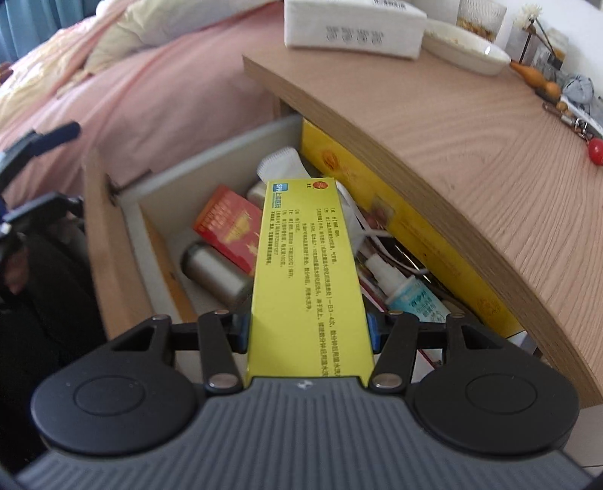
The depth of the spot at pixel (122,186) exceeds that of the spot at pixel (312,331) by 0.098 metres.
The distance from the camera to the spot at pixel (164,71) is 0.280 metres.
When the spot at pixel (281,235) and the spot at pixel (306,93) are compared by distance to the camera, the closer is the spot at pixel (281,235).
